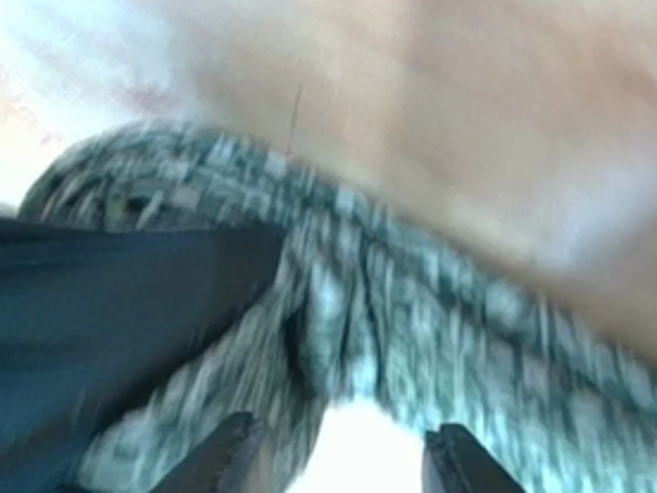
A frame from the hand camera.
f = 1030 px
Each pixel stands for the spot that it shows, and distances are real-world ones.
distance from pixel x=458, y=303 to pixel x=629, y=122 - 4.7 cm.
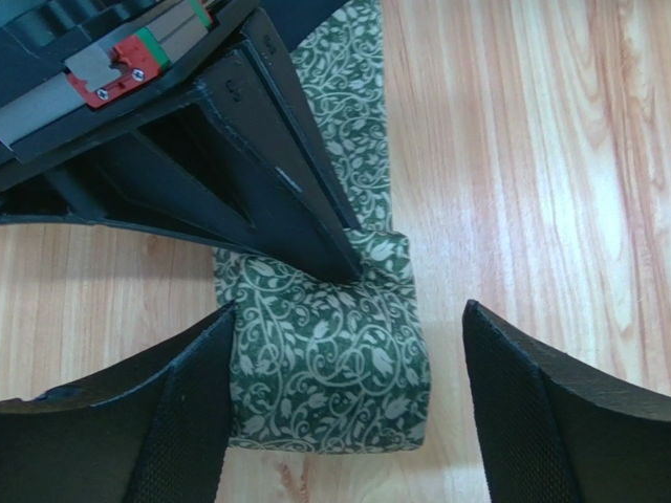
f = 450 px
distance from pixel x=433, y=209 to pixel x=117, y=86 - 12.2 cm.
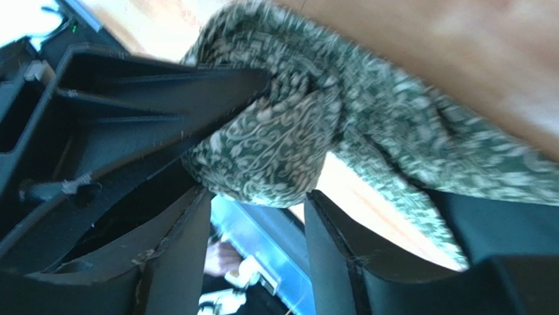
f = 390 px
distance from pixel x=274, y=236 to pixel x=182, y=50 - 24.2 cm.
